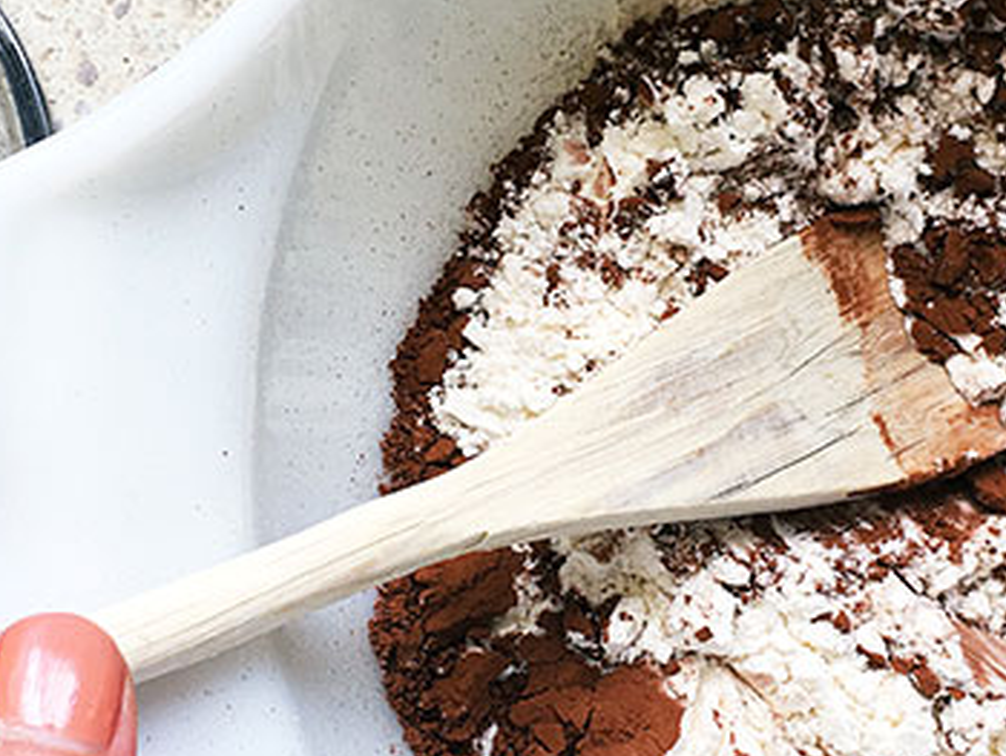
How far is the wooden spoon head at pixel (754,400) from me, looking through this camera?
=> 32.1 centimeters
How far is the wooden spoon head at pixel (754,400) located from pixel (329,472)?
=> 5.5 centimeters
How far is pixel (748,182) to pixel (104,587)?
=> 9.8 centimeters
In this picture, how far from the camera is pixel (104,587)?
=> 29.6 centimeters
is pixel (58,478) further away than 20 centimeters from cam
Yes or no?
=> yes
